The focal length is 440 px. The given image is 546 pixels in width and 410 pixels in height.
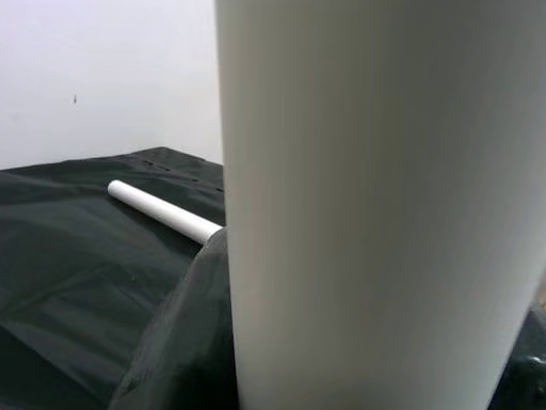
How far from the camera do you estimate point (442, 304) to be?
0.056 meters

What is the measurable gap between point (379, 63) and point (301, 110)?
0.033ft

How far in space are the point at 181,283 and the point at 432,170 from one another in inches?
1.71

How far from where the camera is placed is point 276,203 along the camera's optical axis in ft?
0.186

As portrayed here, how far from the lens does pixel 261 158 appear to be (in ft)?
0.184

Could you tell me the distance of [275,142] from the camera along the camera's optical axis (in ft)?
0.176

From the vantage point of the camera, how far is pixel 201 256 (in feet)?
0.258

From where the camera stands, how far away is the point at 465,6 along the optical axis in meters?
0.041

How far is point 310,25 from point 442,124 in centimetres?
1.7

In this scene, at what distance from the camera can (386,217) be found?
0.169ft

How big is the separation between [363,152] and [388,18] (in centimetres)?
1.4

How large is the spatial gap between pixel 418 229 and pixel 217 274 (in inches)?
1.27

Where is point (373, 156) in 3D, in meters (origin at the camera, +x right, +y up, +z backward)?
(0.011, 0.005, -0.049)

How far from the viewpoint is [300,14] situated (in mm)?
46

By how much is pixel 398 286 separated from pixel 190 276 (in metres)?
0.034

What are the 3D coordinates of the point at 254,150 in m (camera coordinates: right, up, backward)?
(-0.002, 0.007, -0.057)

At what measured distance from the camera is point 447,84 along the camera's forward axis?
44 millimetres

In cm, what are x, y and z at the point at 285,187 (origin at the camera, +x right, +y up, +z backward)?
(0.2, 0.2, -5.5)
